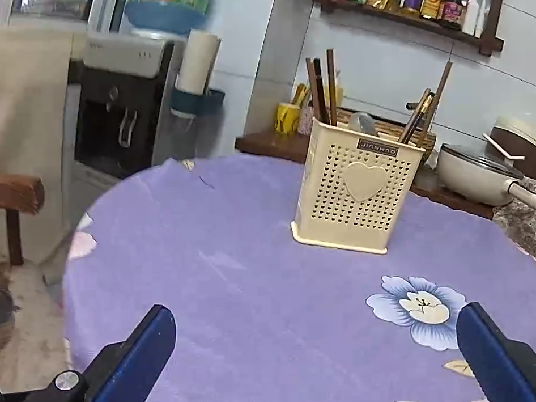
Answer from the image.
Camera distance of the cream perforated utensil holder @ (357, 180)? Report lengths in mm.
431 millimetres
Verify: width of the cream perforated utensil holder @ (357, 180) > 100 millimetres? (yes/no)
yes
